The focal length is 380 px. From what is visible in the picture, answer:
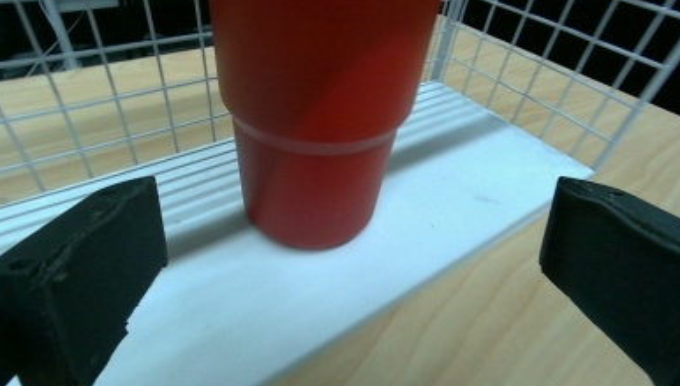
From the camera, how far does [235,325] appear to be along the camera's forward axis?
0.167 meters

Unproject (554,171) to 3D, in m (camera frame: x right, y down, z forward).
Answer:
(0.160, -0.016, 0.290)

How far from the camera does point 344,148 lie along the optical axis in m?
0.154

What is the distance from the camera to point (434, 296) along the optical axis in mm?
198

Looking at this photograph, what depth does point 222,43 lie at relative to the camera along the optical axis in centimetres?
13.7

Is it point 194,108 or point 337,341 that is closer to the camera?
point 337,341

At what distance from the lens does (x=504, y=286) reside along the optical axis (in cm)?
20.8

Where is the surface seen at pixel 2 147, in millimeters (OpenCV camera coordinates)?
(-231, -31, 252)

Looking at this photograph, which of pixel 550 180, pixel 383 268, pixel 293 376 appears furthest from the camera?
pixel 550 180

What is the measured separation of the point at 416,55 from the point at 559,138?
0.248 m

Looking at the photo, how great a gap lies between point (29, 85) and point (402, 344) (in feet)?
1.184

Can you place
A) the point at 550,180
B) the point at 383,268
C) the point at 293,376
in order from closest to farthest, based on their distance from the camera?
the point at 293,376, the point at 383,268, the point at 550,180

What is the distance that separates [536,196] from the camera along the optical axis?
0.266 metres

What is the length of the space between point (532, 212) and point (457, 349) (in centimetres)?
12.1

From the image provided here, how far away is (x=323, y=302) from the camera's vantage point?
18.4 cm

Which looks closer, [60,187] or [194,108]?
[60,187]

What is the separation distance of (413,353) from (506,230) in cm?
10.8

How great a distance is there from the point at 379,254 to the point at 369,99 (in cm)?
9.7

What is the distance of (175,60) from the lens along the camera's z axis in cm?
37.4

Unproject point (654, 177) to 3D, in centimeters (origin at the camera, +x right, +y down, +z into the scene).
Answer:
(25.4, -1.3, 31.7)

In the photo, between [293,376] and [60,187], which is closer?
[293,376]

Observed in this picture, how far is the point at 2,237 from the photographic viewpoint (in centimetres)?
18.7

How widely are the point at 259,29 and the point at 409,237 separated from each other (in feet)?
0.470
